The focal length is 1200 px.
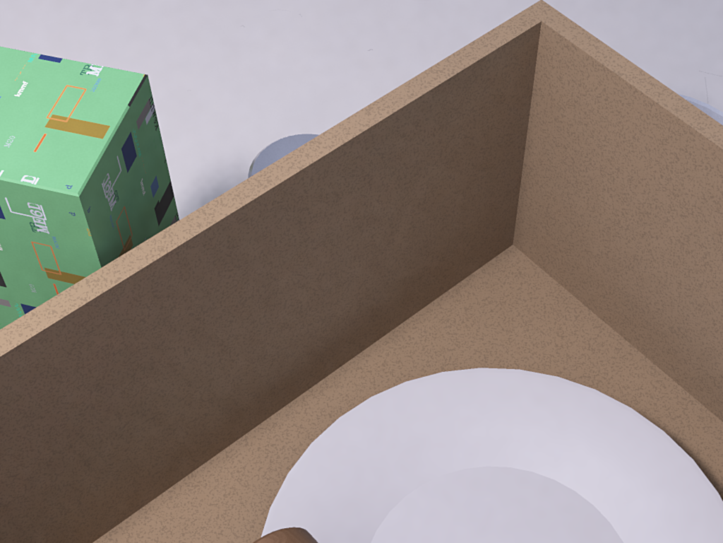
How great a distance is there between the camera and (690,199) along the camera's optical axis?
54.5cm

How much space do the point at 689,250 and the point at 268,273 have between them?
0.198 meters

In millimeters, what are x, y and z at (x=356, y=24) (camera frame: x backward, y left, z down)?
(-817, 4, -168)

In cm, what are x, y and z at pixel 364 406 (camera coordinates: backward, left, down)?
(-60.8, -0.2, 6.8)

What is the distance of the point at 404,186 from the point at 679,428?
0.634ft

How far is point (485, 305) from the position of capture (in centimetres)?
66.9

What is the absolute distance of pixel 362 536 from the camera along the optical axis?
0.580 meters

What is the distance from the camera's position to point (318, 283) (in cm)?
57.6

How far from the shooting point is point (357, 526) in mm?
582

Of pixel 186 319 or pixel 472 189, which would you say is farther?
pixel 472 189

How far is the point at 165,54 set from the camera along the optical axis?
80.2 centimetres

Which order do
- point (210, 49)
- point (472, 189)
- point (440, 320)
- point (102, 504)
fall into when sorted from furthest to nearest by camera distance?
point (210, 49) → point (440, 320) → point (472, 189) → point (102, 504)

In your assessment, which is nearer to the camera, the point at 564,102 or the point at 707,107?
the point at 564,102

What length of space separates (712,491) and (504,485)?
3.92 inches

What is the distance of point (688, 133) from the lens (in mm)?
523

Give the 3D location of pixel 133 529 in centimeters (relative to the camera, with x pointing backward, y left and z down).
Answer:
(-59.1, 11.2, 12.7)

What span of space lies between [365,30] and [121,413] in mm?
377

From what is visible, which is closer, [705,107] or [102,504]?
[102,504]

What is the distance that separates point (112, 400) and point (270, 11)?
38.8 centimetres

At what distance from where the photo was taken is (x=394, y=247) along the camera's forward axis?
603 mm

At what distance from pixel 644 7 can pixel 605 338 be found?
11.06 inches

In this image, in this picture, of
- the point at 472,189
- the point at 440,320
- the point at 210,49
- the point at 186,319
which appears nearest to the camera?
the point at 186,319

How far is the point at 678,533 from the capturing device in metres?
0.571
